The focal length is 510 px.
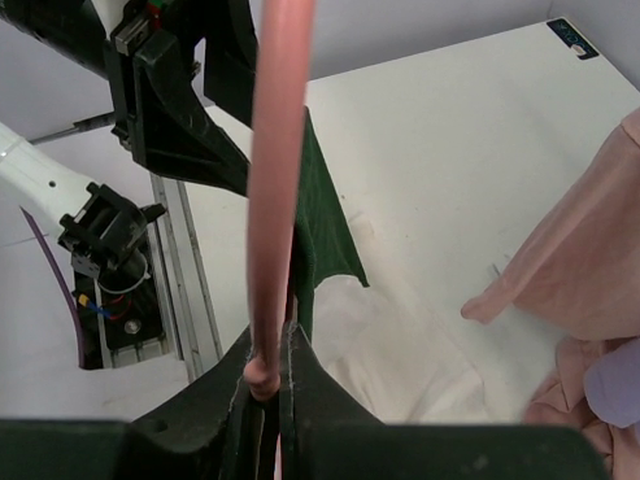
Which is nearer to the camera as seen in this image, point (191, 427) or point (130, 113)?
point (191, 427)

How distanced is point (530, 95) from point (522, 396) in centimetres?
48.7

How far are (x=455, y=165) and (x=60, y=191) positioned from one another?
20.18 inches

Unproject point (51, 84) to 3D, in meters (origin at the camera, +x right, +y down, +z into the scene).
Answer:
(-0.397, -0.229, 0.745)

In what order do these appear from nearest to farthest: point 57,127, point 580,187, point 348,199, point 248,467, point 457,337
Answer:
point 248,467, point 580,187, point 457,337, point 348,199, point 57,127

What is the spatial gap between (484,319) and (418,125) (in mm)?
423

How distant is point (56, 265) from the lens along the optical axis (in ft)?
2.15

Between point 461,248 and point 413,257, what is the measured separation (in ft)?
0.21

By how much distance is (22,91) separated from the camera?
0.74 meters

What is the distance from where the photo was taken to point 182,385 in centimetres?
56.2

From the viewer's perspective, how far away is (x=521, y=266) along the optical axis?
39.2 centimetres

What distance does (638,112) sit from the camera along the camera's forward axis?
1.029 feet

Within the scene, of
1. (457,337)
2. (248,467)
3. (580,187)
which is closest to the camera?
(248,467)

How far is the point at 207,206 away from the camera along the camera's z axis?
0.71m

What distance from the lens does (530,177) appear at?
0.72 meters

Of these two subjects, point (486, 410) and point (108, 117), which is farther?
point (108, 117)

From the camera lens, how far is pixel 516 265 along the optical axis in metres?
0.40

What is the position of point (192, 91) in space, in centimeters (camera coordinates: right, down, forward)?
(-6.8, -7.9, 27.2)

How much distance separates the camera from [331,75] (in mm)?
903

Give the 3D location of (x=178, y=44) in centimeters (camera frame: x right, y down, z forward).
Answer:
(-7.0, -9.6, 25.2)

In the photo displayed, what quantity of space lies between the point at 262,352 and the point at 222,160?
0.21m

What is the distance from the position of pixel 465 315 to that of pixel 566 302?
3.21 inches
